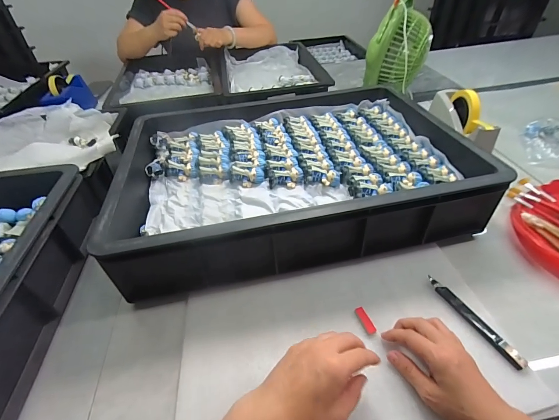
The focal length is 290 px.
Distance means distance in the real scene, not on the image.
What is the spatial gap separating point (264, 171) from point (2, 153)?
0.696m

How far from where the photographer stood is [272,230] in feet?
1.243

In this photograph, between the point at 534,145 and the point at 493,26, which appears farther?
the point at 493,26

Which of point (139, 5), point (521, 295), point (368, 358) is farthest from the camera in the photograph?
point (139, 5)

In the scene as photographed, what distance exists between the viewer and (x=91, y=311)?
0.439 metres

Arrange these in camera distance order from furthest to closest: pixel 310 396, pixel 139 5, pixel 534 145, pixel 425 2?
pixel 425 2
pixel 139 5
pixel 534 145
pixel 310 396

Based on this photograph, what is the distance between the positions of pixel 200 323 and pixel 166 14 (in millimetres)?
951

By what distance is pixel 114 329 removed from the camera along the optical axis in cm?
40.9

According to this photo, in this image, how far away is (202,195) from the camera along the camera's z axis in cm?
51.0

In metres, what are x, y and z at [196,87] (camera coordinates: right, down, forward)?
(-0.286, -0.422, 1.005)

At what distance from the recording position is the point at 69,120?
73.2 centimetres

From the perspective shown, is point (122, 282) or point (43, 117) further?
point (43, 117)

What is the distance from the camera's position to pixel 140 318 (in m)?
0.420

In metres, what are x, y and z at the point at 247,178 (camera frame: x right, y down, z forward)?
(-0.056, -0.056, 0.517)

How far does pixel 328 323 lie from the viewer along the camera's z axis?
0.404 m

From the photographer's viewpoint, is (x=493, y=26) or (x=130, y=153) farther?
(x=493, y=26)

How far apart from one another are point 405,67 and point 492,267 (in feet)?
1.900

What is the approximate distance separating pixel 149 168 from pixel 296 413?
0.481 m

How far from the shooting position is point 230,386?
0.331 m

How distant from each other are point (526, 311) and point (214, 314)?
425 mm

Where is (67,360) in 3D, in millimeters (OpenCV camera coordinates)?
(-272, 192, 374)

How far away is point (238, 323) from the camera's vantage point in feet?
1.338

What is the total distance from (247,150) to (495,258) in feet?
1.507
